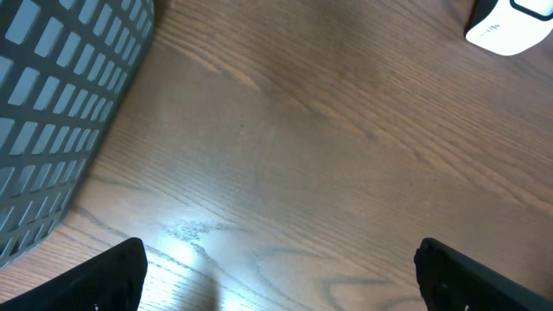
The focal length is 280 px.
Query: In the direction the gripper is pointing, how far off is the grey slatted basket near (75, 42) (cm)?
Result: ~15.9 centimetres
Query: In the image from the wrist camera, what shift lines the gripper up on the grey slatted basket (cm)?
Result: left by 15.5 centimetres, up by 5.7 centimetres
